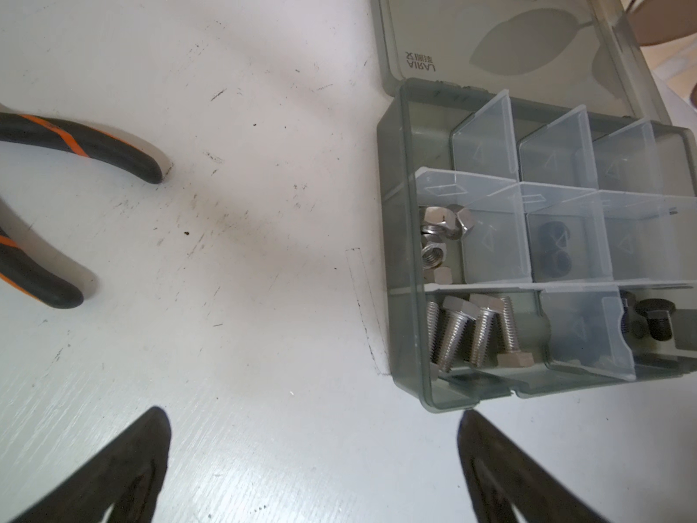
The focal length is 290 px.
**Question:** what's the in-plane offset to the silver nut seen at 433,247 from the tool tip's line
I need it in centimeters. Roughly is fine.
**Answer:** right 8 / up 0

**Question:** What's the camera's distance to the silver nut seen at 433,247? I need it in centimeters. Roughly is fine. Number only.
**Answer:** 21

